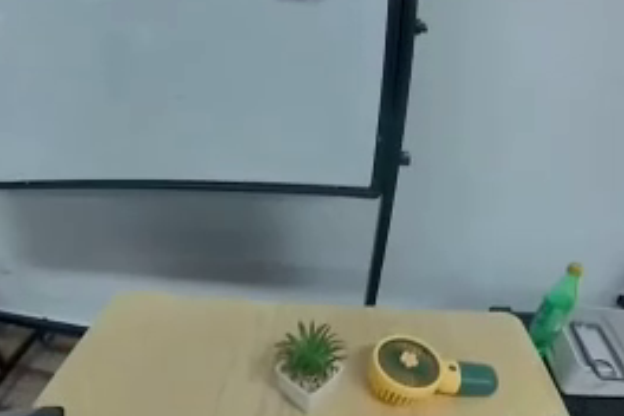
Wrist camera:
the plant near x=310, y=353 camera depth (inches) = 14
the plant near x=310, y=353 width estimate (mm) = 62
